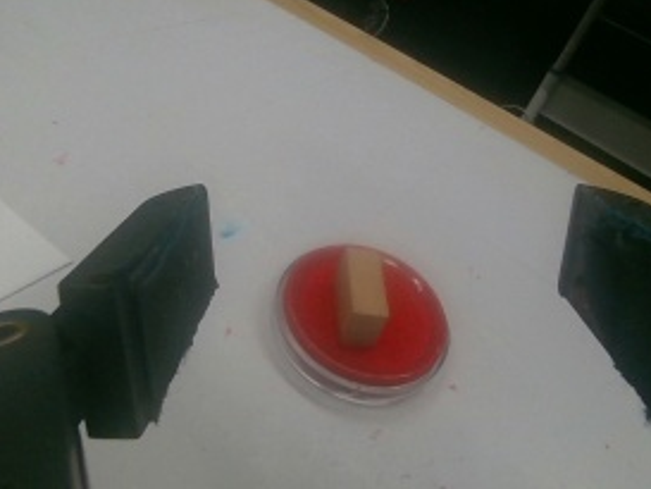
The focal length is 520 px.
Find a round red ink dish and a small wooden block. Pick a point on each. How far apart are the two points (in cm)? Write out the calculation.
Round red ink dish: pixel (375, 375), depth ≈ 20.4 cm
Small wooden block: pixel (363, 308), depth ≈ 19.9 cm
Gap across the image ≈ 2.8 cm
Depth gap = 20.4 − 19.9 = 0.5 cm
Straight-line distance = √(gap across the image² + depth gap²) = √(2.8² + 0.5²) = 2.8 cm
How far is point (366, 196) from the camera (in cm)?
32.0
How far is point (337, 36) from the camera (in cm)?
54.7
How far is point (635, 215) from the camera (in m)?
0.086
